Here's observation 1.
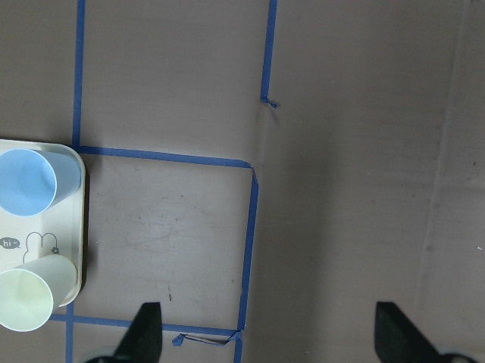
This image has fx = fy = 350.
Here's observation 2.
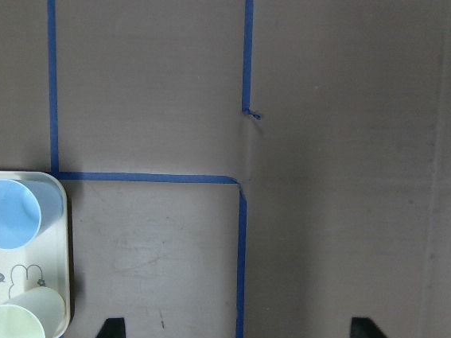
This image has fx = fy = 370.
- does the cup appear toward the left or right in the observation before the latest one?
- left
